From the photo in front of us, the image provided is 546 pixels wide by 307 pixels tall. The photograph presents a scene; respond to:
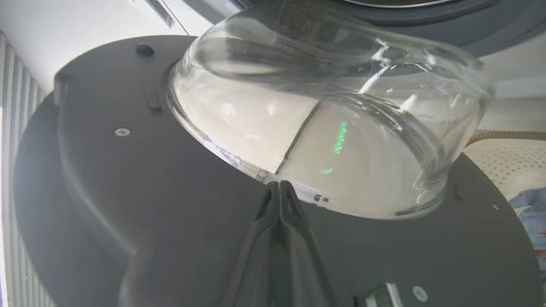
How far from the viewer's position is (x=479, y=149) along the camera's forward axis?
1.168 ft

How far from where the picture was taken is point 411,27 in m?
0.252

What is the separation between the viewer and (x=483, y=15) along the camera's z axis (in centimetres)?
20.2

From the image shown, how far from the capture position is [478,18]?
0.207 meters

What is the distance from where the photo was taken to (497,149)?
1.144ft

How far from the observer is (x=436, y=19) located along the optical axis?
247 mm

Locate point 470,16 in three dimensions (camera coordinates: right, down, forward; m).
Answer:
(0.216, -0.150, 0.216)

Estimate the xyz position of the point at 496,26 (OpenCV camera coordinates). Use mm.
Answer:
(214, -122, 186)

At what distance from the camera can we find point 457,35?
22.4 centimetres

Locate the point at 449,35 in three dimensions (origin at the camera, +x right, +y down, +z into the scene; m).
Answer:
(0.202, -0.136, 0.231)

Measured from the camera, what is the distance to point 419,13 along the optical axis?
266 millimetres

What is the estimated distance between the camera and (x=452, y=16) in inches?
9.23
